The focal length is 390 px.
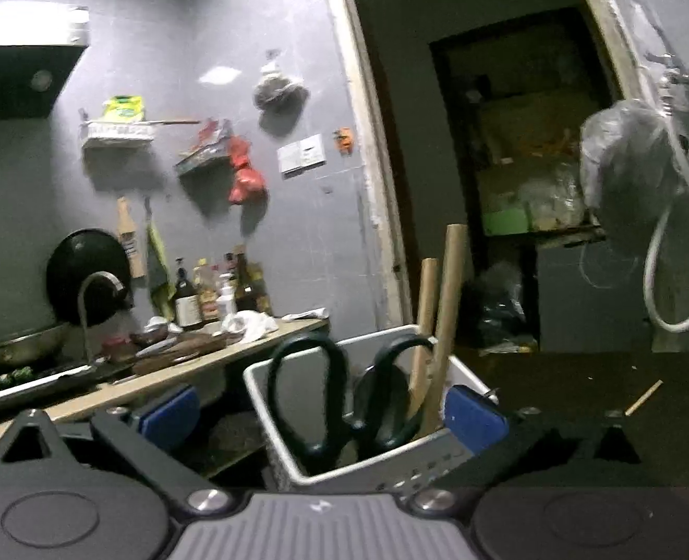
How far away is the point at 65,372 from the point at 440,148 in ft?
6.66

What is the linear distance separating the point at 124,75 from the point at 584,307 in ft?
6.03

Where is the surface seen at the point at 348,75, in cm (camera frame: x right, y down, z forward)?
(1.7, -59.9, 102.4)

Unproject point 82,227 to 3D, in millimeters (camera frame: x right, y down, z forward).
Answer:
(-869, -187, 1069)

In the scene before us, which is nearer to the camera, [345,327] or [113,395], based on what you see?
[113,395]

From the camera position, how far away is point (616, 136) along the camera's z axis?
1.691ft

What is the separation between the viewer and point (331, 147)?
1.09 meters

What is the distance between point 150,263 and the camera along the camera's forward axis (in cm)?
125.7

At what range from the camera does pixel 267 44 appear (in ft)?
3.81

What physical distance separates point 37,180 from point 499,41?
2348mm

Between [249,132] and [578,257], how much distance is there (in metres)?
1.18

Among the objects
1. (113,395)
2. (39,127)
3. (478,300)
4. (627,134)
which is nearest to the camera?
(627,134)

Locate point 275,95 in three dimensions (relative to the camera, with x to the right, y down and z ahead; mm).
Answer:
(-206, -572, 1087)

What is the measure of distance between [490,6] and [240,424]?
243.5 cm

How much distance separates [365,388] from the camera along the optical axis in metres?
0.18

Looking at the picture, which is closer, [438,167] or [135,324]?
[135,324]

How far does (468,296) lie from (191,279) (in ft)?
4.43

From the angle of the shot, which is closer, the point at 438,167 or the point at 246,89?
the point at 246,89

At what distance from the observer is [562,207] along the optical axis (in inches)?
72.62

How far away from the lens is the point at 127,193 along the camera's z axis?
1.21m

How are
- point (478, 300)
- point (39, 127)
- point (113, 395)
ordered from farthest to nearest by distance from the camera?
1. point (478, 300)
2. point (39, 127)
3. point (113, 395)

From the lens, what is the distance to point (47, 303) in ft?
3.10

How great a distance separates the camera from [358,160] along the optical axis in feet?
3.47
